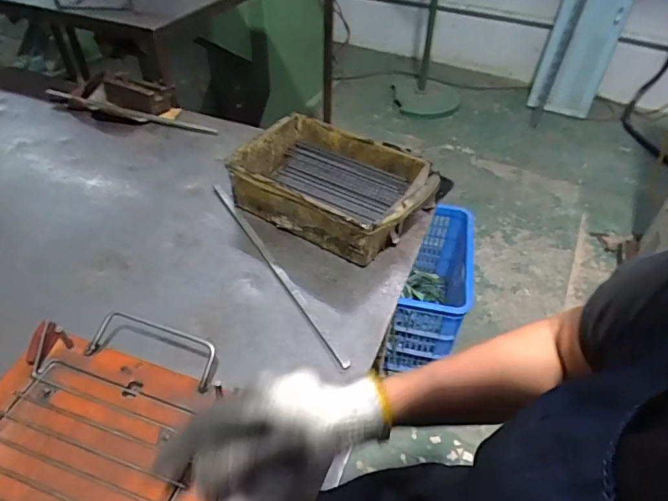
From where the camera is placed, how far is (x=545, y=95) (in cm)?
209.2

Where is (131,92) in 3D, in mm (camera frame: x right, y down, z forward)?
(-376, -293, 869)

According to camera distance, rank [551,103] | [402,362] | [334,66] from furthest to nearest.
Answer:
[334,66] > [551,103] > [402,362]

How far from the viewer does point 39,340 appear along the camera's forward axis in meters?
0.471

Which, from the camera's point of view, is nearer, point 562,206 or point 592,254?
point 592,254

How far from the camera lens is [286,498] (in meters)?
0.403

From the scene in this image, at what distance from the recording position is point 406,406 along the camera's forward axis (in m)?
0.363

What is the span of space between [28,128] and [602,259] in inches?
64.76

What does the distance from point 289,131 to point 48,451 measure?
52.1 centimetres

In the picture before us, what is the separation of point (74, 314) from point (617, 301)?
1.766ft

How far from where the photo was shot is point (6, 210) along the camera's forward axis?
2.230ft

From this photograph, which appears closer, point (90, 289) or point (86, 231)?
point (90, 289)

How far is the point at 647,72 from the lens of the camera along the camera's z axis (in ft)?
6.552

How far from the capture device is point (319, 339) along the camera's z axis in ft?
1.725

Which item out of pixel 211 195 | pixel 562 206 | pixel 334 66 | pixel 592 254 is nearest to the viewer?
pixel 211 195

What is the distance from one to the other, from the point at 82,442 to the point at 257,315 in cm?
20.9

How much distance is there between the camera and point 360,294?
0.576 metres

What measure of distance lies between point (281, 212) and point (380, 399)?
33.5cm

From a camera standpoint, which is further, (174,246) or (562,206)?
(562,206)

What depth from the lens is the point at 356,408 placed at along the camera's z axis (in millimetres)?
346

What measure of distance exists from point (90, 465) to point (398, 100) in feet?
7.438

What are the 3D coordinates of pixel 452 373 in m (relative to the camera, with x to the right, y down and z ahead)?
(0.097, 0.101, 0.383)

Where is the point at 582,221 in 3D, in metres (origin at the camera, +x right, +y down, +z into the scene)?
(0.923, -0.107, 1.744)
